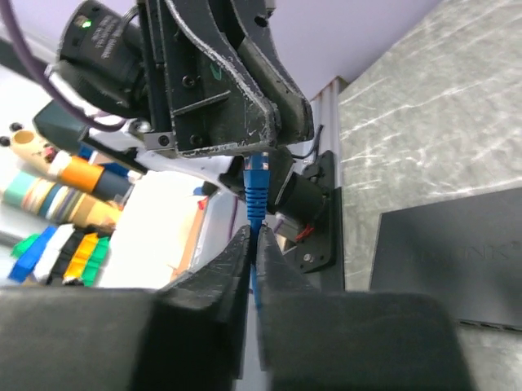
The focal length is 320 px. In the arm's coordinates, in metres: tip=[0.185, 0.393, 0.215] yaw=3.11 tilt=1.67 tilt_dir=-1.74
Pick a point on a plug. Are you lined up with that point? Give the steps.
Plug: at (255, 183)
Going straight down, the gripper lands at: (490, 349)
Gap right in the picture ≈ 0.019 m (measured parallel to the ground, though from here the point appears left of the landing spot)
Gap up in the picture ≈ 0.008 m
Picture right, in the arm's axes = (cos(yaw), sin(yaw)) = (cos(3.11), sin(3.11)) = (-1.000, 0.032)
Picture up, in the arm's axes = (-sin(yaw), cos(yaw)) = (-0.032, -1.000)
Move = gap right × picture right + gap up × picture up = 0.019 × (-1.000, 0.032) + 0.008 × (-0.032, -1.000) = (-0.019, -0.007) m
New position = tip + move = (0.185, 0.393) + (-0.019, -0.007) = (0.166, 0.386) m
Length of the move = √((-0.019)² + (-0.007)²) = 0.02025 m
Lined up (within 0.02 m)? 0.02025 ≥ 0.02, so no
